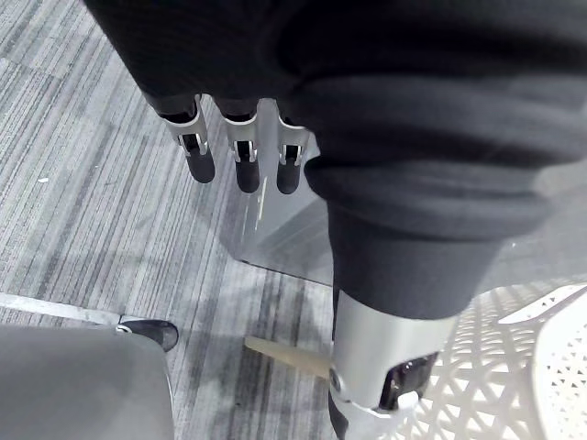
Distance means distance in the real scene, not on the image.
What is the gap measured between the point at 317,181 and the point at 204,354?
57.4cm

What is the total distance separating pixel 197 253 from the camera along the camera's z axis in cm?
59.0

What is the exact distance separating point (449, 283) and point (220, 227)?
0.60m

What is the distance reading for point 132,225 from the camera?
0.56 metres

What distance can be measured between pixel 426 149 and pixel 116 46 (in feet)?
0.27

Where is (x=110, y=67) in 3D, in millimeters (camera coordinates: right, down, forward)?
(-431, -364, 626)

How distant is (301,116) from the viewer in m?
0.06

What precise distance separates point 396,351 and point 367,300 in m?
0.02

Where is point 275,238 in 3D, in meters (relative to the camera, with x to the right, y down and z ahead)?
(-0.045, 0.018, 0.487)

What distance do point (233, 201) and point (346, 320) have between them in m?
0.60

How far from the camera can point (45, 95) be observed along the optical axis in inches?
21.98

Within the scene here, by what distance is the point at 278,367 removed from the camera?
592 mm

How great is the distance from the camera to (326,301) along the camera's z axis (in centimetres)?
68.1

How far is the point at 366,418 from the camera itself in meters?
0.11

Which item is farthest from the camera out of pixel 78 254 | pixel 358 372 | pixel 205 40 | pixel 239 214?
pixel 239 214

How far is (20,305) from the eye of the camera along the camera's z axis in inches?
18.09

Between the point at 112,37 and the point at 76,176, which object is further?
the point at 76,176

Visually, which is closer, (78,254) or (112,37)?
(112,37)

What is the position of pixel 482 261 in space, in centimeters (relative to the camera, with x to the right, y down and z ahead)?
(4.1, 0.7, 6.2)

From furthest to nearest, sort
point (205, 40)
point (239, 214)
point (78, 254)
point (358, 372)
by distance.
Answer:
point (239, 214), point (78, 254), point (358, 372), point (205, 40)

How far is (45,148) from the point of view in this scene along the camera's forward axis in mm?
535

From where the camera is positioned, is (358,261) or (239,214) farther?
(239,214)
